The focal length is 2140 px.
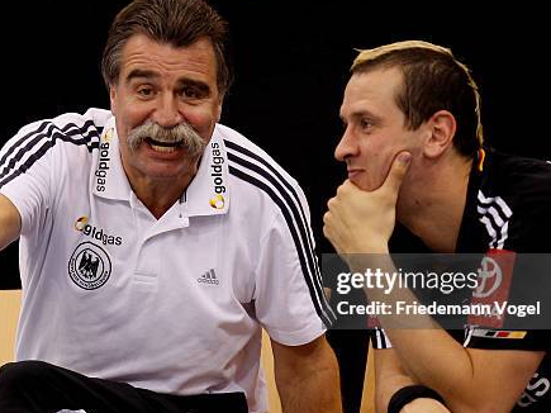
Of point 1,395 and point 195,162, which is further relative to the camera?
point 195,162

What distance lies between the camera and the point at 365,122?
411 centimetres

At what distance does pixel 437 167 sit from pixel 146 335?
0.70m

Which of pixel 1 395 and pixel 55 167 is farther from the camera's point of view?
pixel 55 167

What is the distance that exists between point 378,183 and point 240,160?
1.96 feet

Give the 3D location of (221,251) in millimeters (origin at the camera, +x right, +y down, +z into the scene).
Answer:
(-112, 93, 4417)

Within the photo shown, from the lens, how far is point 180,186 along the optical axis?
4.49 metres

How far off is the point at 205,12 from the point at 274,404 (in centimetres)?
109

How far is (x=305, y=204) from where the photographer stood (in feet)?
15.3

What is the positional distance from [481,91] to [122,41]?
54.3 inches

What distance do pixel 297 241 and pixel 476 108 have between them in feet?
1.71

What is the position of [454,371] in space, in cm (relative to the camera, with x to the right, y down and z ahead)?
(30, 28, 362)

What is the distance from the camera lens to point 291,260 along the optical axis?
176 inches

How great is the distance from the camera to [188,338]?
4.36 metres

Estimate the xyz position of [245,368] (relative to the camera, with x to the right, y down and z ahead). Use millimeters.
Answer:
(-65, 347, 4612)

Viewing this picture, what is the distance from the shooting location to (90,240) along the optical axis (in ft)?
14.4

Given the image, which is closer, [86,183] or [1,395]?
[1,395]

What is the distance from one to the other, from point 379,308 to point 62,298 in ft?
3.01

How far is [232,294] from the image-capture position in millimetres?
4405

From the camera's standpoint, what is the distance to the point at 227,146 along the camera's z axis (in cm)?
464

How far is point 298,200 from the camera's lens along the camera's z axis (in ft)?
15.0
